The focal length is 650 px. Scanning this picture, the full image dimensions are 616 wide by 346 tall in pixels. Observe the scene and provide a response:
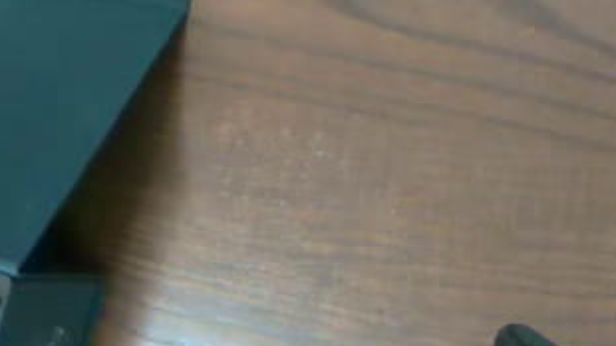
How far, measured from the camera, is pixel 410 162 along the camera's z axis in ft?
1.118

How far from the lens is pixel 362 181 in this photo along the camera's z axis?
345mm

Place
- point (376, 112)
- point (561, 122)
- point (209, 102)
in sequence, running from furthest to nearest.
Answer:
point (209, 102) > point (376, 112) > point (561, 122)

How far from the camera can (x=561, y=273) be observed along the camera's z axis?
0.316 metres

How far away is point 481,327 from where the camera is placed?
1.055 ft

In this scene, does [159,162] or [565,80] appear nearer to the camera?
[565,80]

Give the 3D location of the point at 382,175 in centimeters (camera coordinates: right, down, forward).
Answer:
(3.9, 0.1, 34.4)

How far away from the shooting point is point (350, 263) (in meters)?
0.341

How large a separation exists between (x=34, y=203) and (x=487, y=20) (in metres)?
0.251

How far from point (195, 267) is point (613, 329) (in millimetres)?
211

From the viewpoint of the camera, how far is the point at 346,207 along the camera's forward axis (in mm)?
346

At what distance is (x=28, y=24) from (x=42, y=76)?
4.9cm

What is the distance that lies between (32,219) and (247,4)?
0.171 meters

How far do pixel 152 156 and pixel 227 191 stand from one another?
53mm

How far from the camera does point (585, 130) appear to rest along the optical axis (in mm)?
323

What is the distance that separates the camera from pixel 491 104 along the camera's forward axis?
335mm

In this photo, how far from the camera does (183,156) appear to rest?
0.372 m

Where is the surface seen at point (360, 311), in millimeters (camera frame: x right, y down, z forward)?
(26, 70, 336)

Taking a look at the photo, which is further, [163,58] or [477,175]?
[163,58]

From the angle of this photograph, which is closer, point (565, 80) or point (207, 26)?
point (565, 80)

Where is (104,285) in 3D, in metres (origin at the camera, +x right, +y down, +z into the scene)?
(-0.119, 0.065, 0.372)

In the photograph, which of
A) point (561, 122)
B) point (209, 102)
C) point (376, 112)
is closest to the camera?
point (561, 122)
